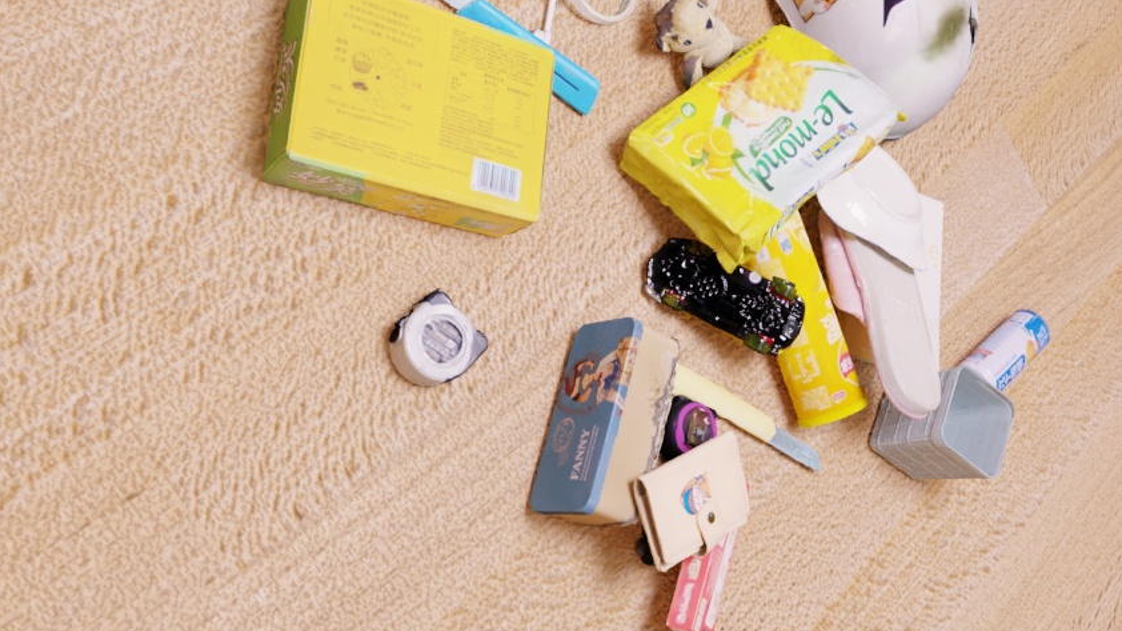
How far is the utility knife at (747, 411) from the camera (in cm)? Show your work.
Edges: (675, 377), (819, 459)
Actual span across the view ≈ 15.6 cm
Span in pixels = sqrt((819 - 675)^2 + (459 - 377)^2) = 166 px
Focal length ≈ 1220 px
Distance from the camera = focal length * actual span / span in pixels = 1220 * 15.6 / 166 = 114.7 cm
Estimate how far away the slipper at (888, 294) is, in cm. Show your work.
Edges: (922, 197), (922, 417)
Actual span across the view ≈ 21.9 cm
Span in pixels = 417 - 197 = 220 px
Distance from the camera = focal length * actual span / span in pixels = 1220 * 21.9 / 220 = 121.4 cm
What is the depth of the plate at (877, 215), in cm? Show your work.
Edges: (845, 170), (923, 268)
Actual span across the view ≈ 12.7 cm
Span in pixels = sqrt((923 - 845)^2 + (268 - 170)^2) = 125 px
Distance from the camera = focal length * actual span / span in pixels = 1220 * 12.7 / 125 = 124.0 cm
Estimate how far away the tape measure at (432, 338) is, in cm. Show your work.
Edges: (400, 374), (465, 314)
Actual span across the view ≈ 7.0 cm
Span in pixels = sqrt((465 - 400)^2 + (374 - 314)^2) = 88 px
Distance from the camera = focal length * actual span / span in pixels = 1220 * 7.0 / 88 = 97.0 cm
